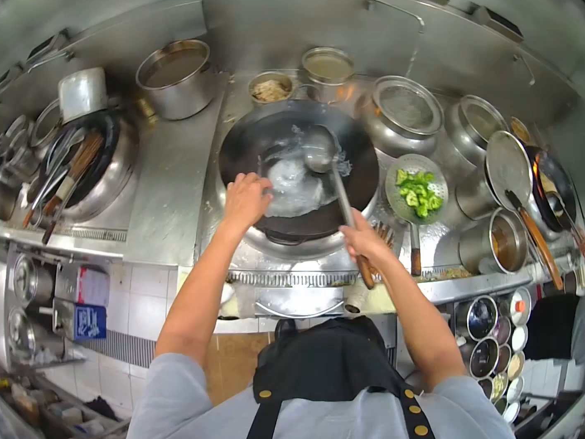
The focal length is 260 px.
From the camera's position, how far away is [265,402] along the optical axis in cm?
26.0

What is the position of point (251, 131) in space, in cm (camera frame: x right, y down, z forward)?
(-12.6, -27.0, 74.2)

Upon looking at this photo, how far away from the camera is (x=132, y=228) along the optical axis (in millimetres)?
784

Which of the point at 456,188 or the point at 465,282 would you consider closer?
the point at 465,282

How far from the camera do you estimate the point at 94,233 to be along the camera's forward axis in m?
0.85

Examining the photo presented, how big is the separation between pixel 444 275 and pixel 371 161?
1.689ft

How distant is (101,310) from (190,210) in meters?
1.38

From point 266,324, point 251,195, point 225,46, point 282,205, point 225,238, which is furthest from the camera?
point 266,324

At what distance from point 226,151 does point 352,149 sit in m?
0.39

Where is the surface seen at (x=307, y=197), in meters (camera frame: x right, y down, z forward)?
(0.044, -0.064, 0.743)

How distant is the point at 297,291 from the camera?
734 millimetres

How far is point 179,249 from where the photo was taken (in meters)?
0.76

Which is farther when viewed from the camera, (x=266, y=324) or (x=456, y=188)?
(x=266, y=324)

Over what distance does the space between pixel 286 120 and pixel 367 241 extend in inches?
18.52

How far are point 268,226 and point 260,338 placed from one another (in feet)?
3.51

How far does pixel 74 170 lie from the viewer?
69.3 cm

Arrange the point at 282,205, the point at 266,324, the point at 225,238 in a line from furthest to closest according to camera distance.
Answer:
the point at 266,324
the point at 282,205
the point at 225,238

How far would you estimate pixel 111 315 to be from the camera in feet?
4.73

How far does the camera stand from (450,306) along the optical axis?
776 mm

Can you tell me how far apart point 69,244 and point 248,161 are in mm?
900

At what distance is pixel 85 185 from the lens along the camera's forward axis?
756 millimetres

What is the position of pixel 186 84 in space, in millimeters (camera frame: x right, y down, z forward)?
(-410, -519, 817)
